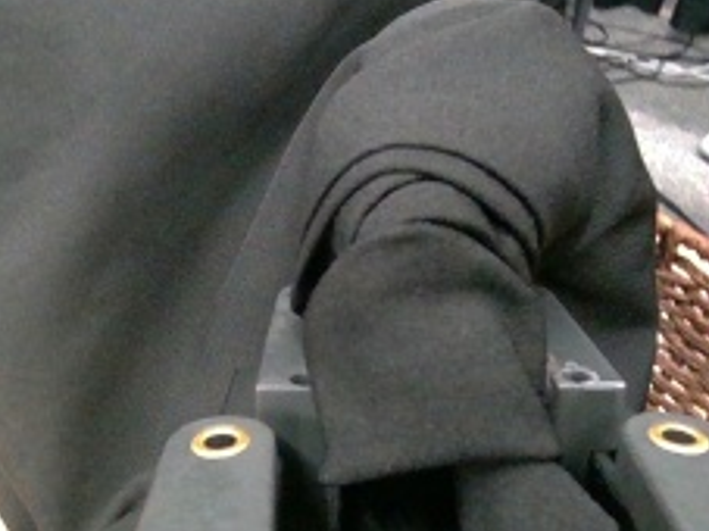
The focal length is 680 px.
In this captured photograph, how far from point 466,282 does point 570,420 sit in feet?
0.06

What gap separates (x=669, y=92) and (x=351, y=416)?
1924 millimetres

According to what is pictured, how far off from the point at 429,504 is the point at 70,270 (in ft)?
0.30

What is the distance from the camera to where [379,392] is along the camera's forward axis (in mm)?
72

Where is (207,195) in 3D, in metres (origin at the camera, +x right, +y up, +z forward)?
(-0.031, 0.015, 0.144)

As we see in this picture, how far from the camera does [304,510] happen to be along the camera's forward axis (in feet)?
0.25

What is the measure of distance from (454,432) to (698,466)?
24 mm

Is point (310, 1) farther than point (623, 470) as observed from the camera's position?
Yes

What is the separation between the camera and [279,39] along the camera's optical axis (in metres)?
0.15

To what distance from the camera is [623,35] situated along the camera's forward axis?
1.92 metres

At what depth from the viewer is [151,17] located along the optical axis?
0.14m

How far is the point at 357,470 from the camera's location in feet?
0.23

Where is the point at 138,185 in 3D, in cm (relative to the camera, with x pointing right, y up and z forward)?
(-4.4, 1.6, 13.9)

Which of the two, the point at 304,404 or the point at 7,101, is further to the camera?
the point at 7,101

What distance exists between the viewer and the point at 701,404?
1.028ft

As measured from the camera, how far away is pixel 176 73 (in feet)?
0.46

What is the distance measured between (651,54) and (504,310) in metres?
2.03

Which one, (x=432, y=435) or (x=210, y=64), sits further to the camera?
(x=210, y=64)

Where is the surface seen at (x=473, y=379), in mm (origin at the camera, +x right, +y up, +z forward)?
(12, -12, 70)

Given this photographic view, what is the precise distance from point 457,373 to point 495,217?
23 millimetres

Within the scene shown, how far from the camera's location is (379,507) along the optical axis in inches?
3.00
